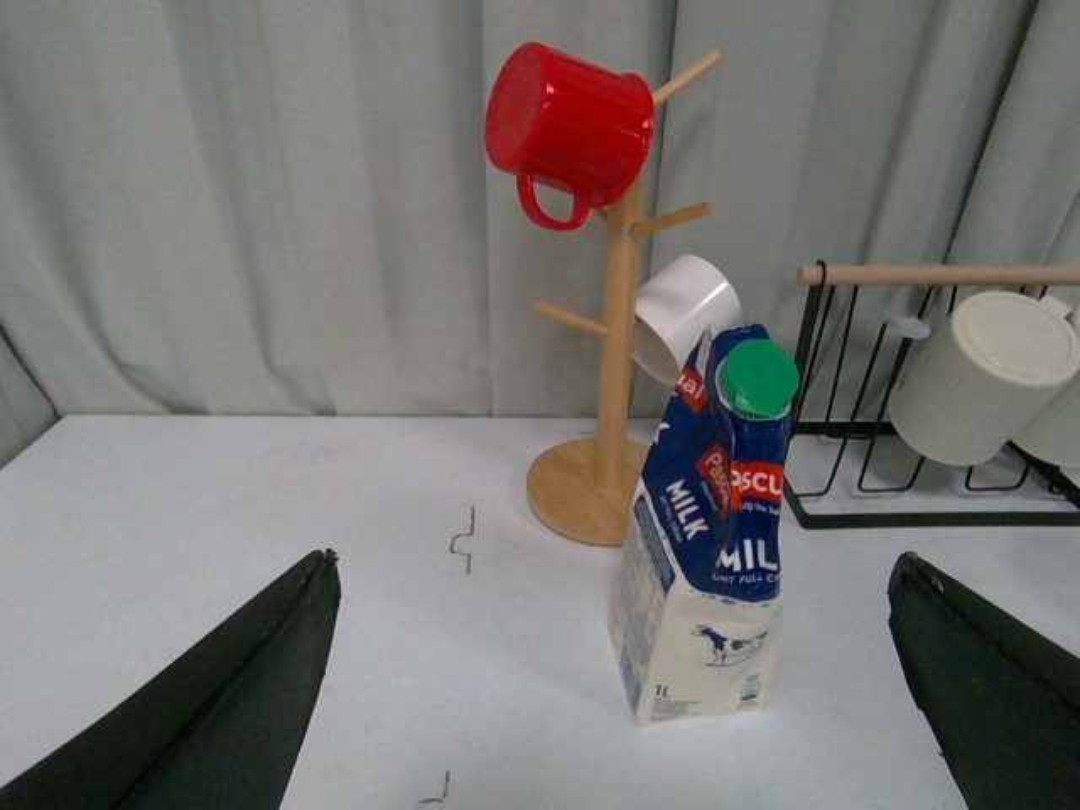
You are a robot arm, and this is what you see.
Measuring how far the cup is from the green cap at (760, 375), with the tape's end hooked on the green cap at (760, 375), which way does the tape run across the photo: left or right?

left

If the photo were cut along a vertical line running between the cup and the green cap at (760, 375), which piece would hold the green cap at (760, 375), the left or right one?

right

If you moved each item into the custom-cut foam slot meant for the other, which would drop in easily, the green cap at (760, 375) or the cup?

the green cap

If the left arm grips the cup across its width and the right arm grips the green cap at (760, 375) the same way, which arm's gripper is open narrower, right arm or left arm?

right arm

Reading the picture upward from its lower edge, which comes last, the green cap at (760, 375) or the cup?

the cup

